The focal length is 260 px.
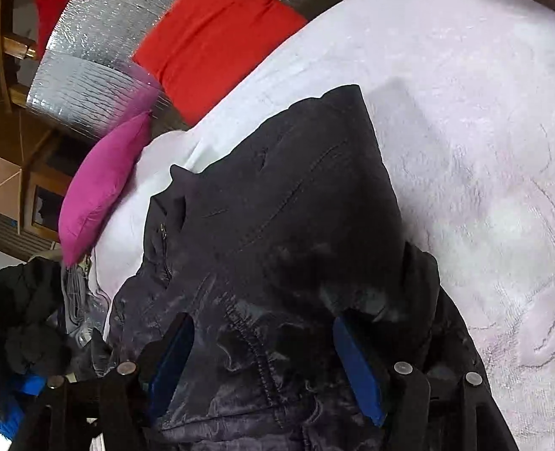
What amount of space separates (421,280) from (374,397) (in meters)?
0.056

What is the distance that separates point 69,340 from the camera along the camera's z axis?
553 millimetres

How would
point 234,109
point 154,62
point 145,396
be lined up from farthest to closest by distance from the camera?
point 154,62, point 234,109, point 145,396

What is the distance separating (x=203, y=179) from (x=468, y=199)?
0.286 meters

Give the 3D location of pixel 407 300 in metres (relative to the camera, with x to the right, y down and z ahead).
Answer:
(0.055, 0.030, 0.097)

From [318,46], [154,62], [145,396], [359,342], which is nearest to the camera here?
[145,396]

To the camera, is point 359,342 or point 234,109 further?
point 234,109

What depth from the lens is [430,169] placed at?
0.147 metres

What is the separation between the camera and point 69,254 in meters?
0.563

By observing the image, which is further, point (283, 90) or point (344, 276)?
point (283, 90)

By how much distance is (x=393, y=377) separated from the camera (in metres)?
0.067

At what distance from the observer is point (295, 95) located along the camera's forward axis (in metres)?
0.293

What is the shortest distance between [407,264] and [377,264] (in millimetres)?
14

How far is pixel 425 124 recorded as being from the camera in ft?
0.522

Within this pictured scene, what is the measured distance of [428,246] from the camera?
133mm

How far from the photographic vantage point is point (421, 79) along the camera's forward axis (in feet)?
0.567

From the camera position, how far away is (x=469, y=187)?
0.414 ft

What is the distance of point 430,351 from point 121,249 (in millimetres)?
645

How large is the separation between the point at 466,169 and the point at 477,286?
0.234 ft

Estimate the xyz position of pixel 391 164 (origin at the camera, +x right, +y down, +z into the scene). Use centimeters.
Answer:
(8.0, -4.4, 16.9)

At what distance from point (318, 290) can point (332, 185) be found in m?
0.054

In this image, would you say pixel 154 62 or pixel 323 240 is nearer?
pixel 323 240

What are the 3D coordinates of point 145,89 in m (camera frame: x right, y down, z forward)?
(-0.433, -0.473, 0.713)
